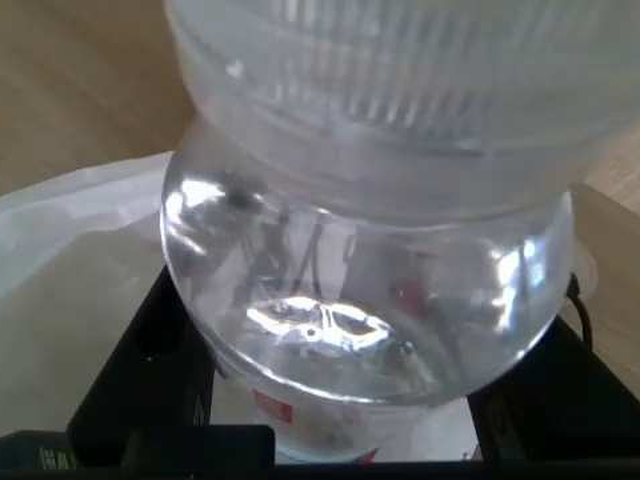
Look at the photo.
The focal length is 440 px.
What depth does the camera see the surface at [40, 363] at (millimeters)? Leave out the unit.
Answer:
239
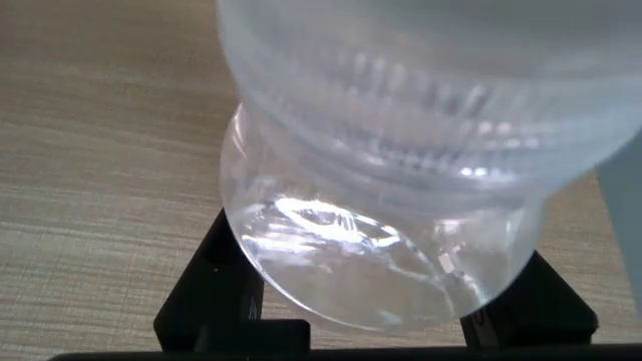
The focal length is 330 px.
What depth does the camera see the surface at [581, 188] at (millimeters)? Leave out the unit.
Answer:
264
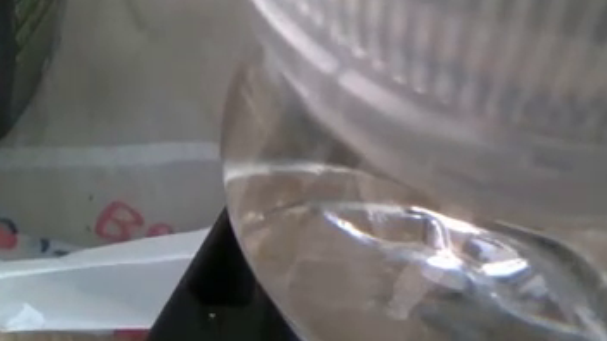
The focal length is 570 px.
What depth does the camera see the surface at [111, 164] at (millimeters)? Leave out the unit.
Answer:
249
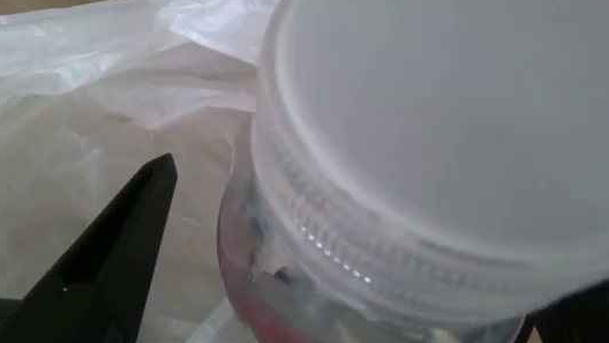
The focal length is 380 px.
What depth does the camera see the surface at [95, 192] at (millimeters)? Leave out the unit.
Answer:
219
